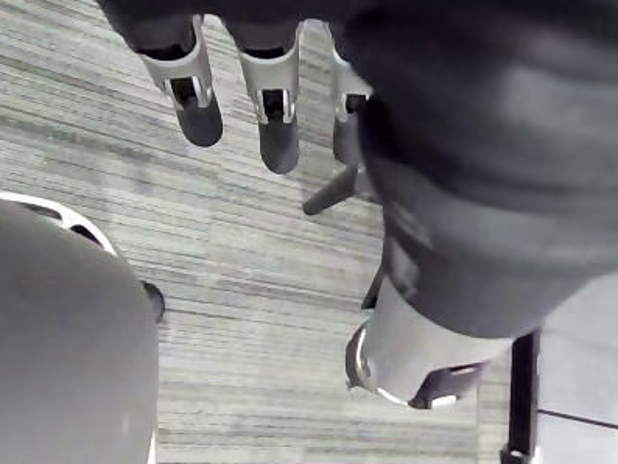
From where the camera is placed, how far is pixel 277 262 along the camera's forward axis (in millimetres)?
679

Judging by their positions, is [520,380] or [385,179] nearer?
[385,179]

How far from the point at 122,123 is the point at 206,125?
0.469m

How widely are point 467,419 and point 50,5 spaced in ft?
2.856

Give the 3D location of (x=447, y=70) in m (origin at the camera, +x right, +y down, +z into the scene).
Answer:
(0.020, -0.023, 0.065)

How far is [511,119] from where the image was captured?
0.210 ft

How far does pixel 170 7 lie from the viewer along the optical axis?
0.086 metres

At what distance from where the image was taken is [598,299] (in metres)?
0.694

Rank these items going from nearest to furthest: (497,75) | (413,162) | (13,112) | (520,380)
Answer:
(497,75) < (413,162) < (13,112) < (520,380)

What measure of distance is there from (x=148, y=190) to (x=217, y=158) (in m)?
0.101

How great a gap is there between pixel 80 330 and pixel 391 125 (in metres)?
0.076

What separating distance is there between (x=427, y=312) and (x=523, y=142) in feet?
0.196

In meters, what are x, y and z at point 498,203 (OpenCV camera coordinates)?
(0.032, -0.005, 0.079)

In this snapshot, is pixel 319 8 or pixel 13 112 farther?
pixel 13 112

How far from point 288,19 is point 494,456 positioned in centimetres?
88.8

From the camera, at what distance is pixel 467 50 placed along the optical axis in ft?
0.204

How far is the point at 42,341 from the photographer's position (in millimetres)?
95

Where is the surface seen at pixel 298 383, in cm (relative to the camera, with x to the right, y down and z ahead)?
(-1.4, 21.8, 68.1)

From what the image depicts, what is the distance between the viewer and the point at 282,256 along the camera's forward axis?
0.682 metres

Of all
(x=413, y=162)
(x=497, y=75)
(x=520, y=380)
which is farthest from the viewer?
(x=520, y=380)

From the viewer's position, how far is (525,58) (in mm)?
59

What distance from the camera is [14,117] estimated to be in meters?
0.552

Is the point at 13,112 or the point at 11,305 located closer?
the point at 11,305
